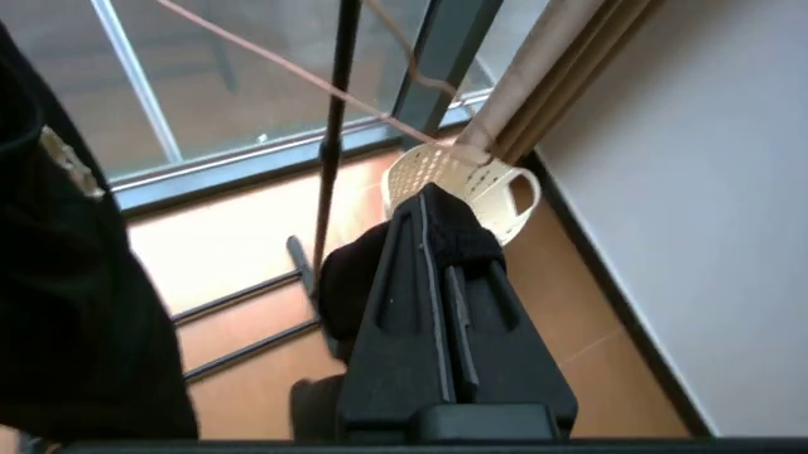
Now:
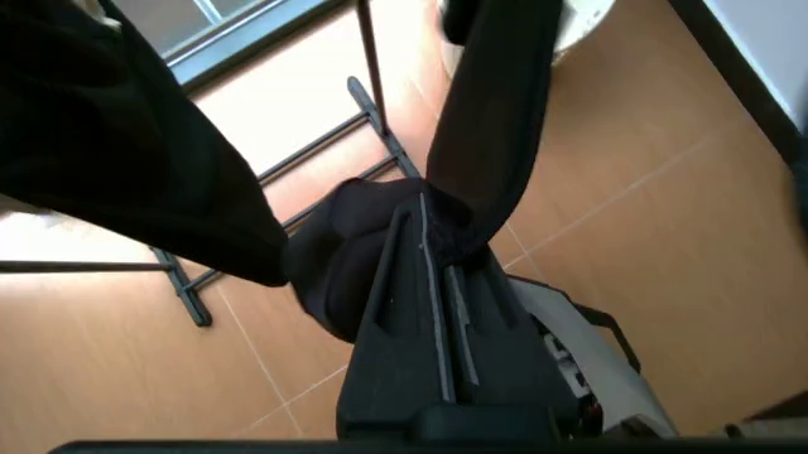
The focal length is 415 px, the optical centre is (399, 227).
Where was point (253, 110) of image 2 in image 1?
[187, 247]
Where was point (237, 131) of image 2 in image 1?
[164, 265]
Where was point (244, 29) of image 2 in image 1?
[202, 174]
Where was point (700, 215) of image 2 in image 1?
[589, 415]
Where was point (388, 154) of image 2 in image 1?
[312, 316]
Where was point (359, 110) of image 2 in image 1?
[292, 269]
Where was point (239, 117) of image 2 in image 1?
[170, 252]
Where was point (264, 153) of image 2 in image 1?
[187, 292]
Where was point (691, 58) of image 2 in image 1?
[579, 274]
